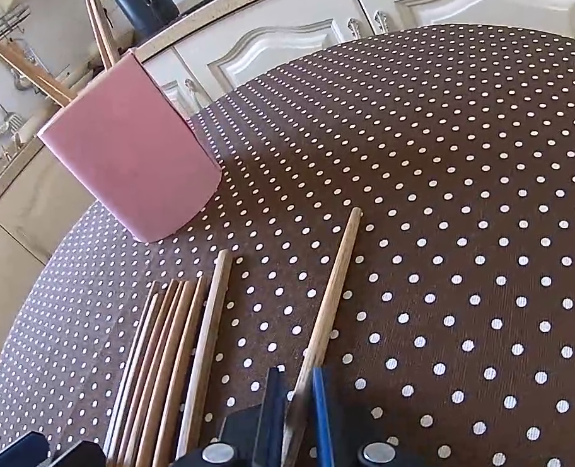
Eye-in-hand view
**Tell me the distance between point 466,335 and point 393,359. Give it in millimetres. No need to be exact. Say it as you would aloud.**
twenty-six millimetres

**Give me the range from the camera to point 15,82. Give it in millimetres. No need to be exact. Say it as you would aloud.**
one thousand two hundred twenty-six millimetres

**Looking at this photo, what's the depth of point 399,420 (millimetres)? No need to be exact. Say it as you would aloud.**
one hundred six millimetres

**How far is point 486,413 from me, looking through this camera (millimetres)? No need to be exact. Say it as you would aloud.**
ninety-four millimetres

**What distance is point 466,335 from the camera at (millimetres)? No need to be exact. Say it as you would aloud.**
one hundred fourteen millimetres

**For the log: distance between point 74,246 and point 486,413 (millimetres)? No need to be exact. Say it as you would aloud.**
three hundred seventy-three millimetres

**What's the depth to point 74,246 (millimetres)? No need to be exact. Say it as you would aloud.**
three hundred forty-seven millimetres

